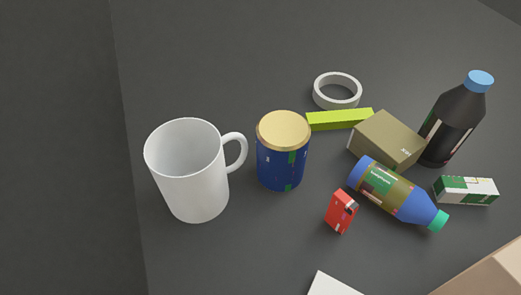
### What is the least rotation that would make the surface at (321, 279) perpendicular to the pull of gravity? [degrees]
0°

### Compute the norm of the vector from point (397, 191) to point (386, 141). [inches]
3.4 inches

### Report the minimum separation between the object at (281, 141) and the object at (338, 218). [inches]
2.5 inches

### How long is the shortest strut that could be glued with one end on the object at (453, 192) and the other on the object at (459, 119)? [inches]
1.3 inches

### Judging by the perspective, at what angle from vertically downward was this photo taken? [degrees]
39°

